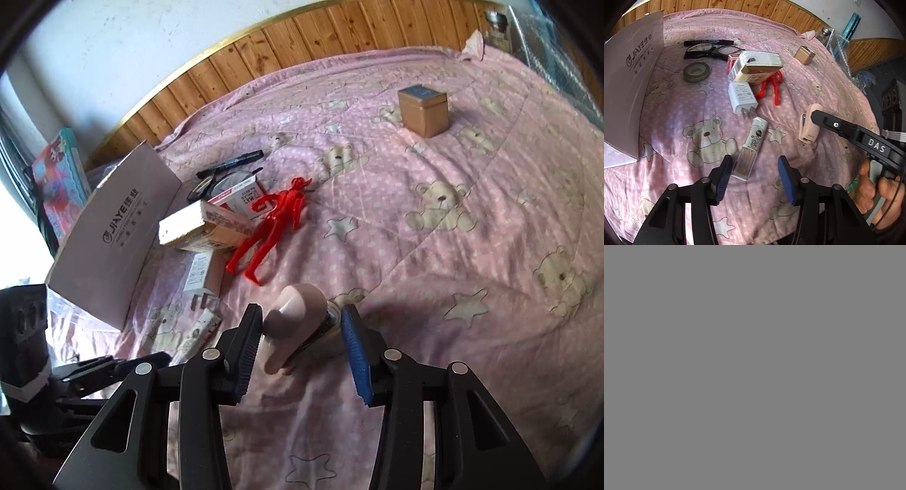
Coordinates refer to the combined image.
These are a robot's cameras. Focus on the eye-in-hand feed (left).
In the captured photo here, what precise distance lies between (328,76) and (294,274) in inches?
22.80

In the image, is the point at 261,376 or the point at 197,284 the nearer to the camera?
the point at 261,376

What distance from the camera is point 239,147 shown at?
37.9 centimetres

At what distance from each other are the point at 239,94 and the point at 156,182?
16.93 inches

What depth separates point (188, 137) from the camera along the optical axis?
593 millimetres

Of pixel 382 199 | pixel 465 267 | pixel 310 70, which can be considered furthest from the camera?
pixel 310 70

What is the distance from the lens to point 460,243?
5.36 inches

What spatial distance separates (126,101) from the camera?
0.554m

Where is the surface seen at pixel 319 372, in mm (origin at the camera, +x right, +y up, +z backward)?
(13, -73, -125)

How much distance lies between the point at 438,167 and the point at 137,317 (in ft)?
1.216

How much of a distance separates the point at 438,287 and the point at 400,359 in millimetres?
75

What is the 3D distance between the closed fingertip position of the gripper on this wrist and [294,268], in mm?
56

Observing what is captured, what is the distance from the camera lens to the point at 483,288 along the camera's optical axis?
111mm

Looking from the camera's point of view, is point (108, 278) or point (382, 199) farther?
point (108, 278)

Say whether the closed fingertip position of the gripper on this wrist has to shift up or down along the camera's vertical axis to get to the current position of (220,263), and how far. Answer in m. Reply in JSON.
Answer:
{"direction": "up", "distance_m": 0.024}

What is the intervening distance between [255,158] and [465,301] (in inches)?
12.31

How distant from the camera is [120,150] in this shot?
734 millimetres

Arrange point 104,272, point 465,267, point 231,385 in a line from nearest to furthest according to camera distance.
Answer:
point 231,385, point 465,267, point 104,272

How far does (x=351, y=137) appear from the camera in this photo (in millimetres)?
262

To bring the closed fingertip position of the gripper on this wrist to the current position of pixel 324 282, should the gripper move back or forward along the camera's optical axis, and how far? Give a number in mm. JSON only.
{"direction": "forward", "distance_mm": 36}

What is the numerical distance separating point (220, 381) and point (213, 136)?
22.60 inches

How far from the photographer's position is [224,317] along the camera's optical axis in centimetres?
18.1

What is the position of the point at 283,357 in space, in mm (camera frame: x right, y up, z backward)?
(-9, -61, -122)

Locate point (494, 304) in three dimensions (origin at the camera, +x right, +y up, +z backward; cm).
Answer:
(12.0, -3.4, -10.2)

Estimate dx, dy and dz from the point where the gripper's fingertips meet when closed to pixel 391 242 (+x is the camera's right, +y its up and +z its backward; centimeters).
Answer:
(6.7, 4.2, -3.2)

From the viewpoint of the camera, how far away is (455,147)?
18.7 cm
